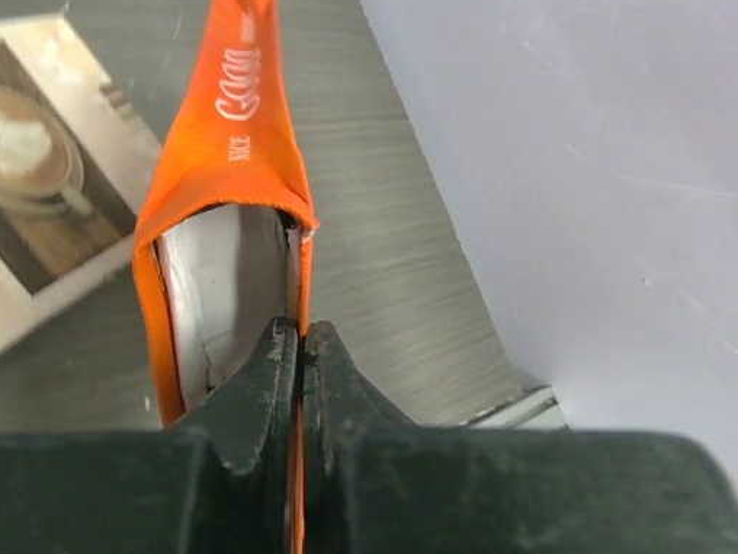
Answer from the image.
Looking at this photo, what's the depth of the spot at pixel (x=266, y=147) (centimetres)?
15.4 cm
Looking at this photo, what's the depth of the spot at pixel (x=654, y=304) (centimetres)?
55.0 cm
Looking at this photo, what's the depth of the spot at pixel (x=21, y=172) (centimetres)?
30.4 cm
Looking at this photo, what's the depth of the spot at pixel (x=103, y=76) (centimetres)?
38.0 cm
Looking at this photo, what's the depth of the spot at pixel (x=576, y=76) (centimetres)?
55.9 cm
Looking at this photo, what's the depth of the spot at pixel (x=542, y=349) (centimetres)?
62.9 cm
